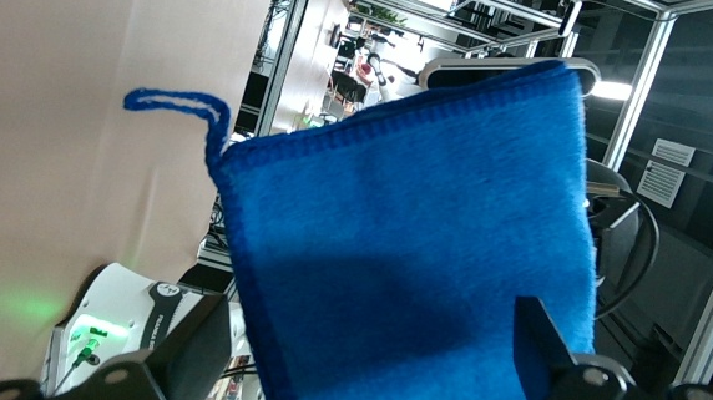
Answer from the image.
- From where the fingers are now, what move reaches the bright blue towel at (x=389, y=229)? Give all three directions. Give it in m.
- The fingertips need to go 0.006 meters to the right, 0.035 meters up and 0.005 meters back.
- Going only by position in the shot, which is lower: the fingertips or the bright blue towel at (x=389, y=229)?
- The fingertips are lower in the shot.
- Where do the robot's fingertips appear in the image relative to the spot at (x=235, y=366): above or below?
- The robot's fingertips appear above the spot at (x=235, y=366) in the image.
